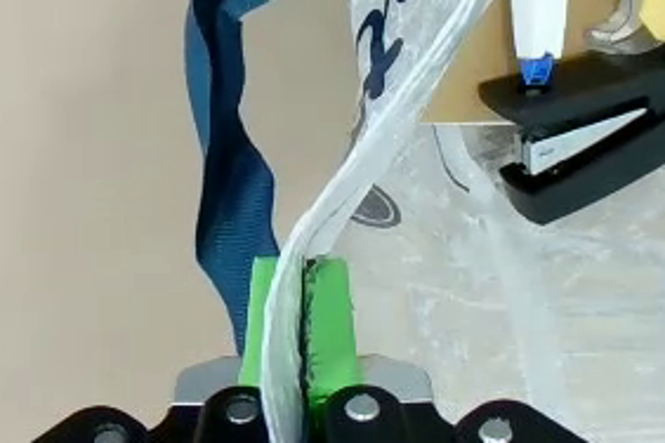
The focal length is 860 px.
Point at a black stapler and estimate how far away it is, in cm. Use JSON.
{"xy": [614, 114], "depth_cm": 32.5}
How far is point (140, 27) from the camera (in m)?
0.366
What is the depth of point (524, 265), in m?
0.317
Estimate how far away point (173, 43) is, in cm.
36.7
